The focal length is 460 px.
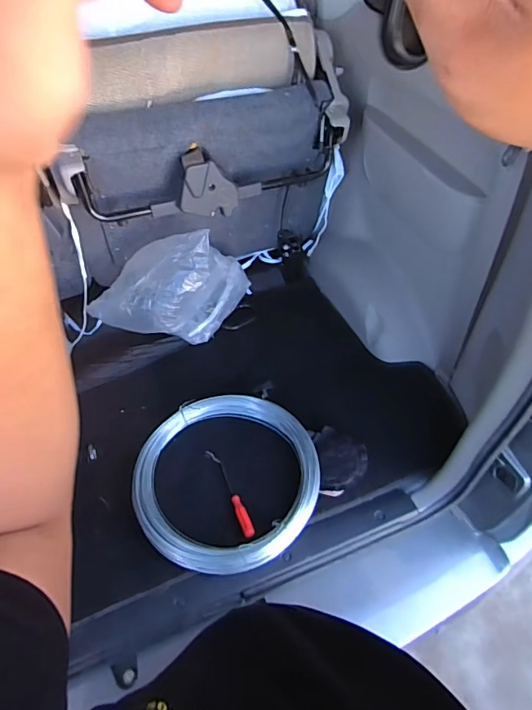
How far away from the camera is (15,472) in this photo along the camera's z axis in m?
0.26

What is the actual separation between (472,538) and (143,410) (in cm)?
86.2

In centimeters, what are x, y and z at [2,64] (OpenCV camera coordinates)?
(-6.9, -7.6, 11.9)

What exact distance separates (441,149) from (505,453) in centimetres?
66.2

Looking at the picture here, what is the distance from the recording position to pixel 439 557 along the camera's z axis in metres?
1.08

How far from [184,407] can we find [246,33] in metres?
0.92

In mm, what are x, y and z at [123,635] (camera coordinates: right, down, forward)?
(-282, 555, 903)

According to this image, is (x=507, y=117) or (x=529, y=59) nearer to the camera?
(x=529, y=59)

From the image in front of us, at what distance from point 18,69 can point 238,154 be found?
110.7 cm

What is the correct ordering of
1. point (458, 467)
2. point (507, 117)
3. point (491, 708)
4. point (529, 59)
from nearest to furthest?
point (529, 59)
point (507, 117)
point (458, 467)
point (491, 708)

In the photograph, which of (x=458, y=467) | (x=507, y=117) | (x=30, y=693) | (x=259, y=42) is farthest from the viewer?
(x=259, y=42)

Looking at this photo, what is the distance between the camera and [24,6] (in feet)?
0.37

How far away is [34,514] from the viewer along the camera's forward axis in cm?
28.6

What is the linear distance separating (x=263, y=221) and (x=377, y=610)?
110.2 cm

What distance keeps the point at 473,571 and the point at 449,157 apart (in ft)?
3.10

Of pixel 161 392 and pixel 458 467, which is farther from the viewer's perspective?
pixel 161 392

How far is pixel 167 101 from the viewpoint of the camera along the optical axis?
42.26 inches

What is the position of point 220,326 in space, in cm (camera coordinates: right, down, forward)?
(-13.2, -8.4, 132.7)

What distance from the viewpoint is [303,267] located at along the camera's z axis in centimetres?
154.8

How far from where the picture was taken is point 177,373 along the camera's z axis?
128.1 cm

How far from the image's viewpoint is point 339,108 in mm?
1129

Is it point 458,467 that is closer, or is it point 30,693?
point 30,693

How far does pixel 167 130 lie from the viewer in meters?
1.06
